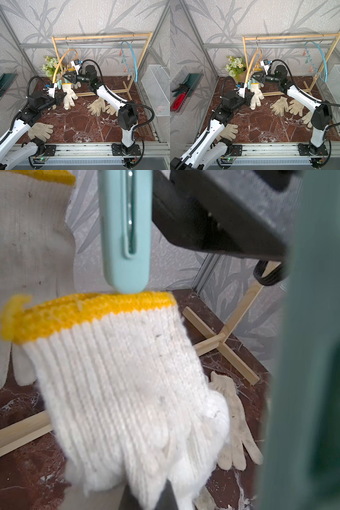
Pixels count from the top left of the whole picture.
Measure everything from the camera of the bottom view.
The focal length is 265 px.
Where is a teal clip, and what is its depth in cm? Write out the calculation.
Position in the image: (125, 211)
Edges: (99, 201), (151, 198)
Size in the image = sqrt((151 - 99)**2 + (201 - 198)**2) = 52 px
Real size ~ 1.5 cm
Depth = focal length * real size / size in the image = 265 * 1.5 / 52 = 7.6 cm
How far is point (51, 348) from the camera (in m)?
0.082
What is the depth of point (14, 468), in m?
0.353
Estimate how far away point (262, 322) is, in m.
0.825
